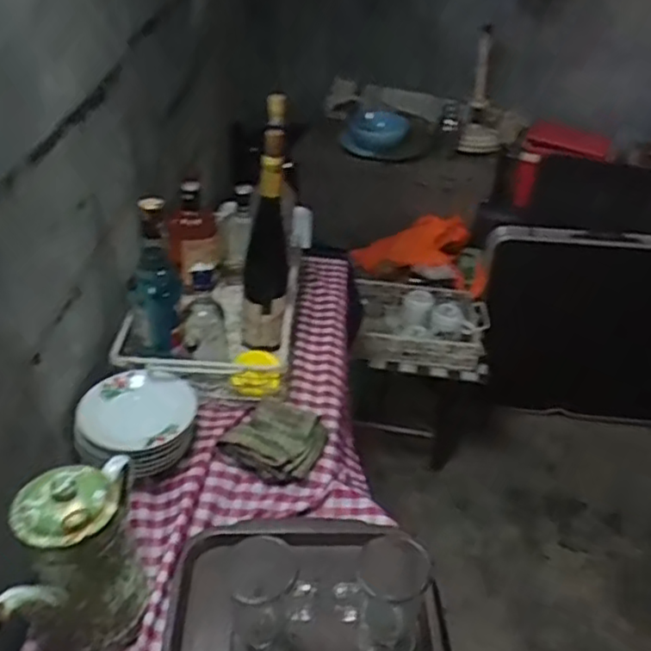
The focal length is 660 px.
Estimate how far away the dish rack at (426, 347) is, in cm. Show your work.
Endpoints: (354, 349), (488, 366)
Real size: about 34.8 cm
Size in the image = sqrt((488 - 354)^2 + (366 - 349)^2) = 135 px
Depth = focal length * real size / size in the image = 660 * 34.8 / 135 = 170.1 cm
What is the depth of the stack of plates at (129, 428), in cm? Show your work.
Endpoints: (73, 422), (195, 422)
Real size: about 16.3 cm
Size in the image = 195 - 73 = 122 px
Depth = focal length * real size / size in the image = 660 * 16.3 / 122 = 88.2 cm
